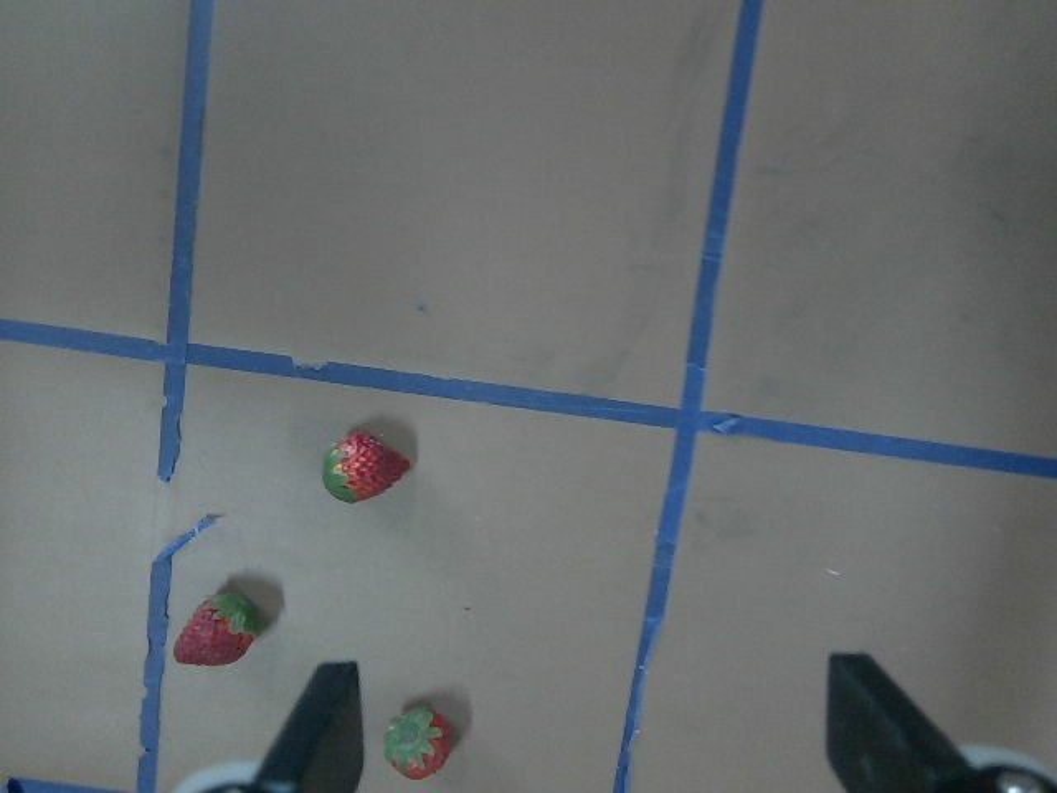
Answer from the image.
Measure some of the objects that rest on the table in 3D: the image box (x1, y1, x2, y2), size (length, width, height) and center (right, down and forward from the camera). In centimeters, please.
red strawberry: [324, 431, 411, 502]; [3.0, 3.0, 3.0]; [-7.6, 3.2, 35.4] cm
red strawberry: [173, 593, 261, 666]; [3.4, 2.9, 2.8]; [-14.7, 10.8, 36.6] cm

